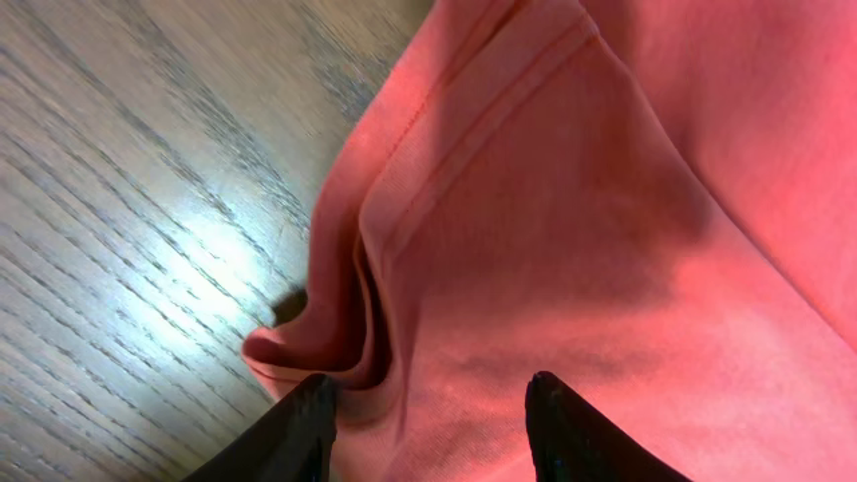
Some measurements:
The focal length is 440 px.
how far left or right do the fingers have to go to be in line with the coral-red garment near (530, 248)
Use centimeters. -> For the coral-red garment near (530, 248): 3.1 centimeters to the right.
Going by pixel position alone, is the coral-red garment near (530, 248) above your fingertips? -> Yes.
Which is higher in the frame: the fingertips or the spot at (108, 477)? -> The fingertips are higher in the frame.
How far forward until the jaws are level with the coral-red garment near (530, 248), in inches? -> Estimated 1.9 inches.
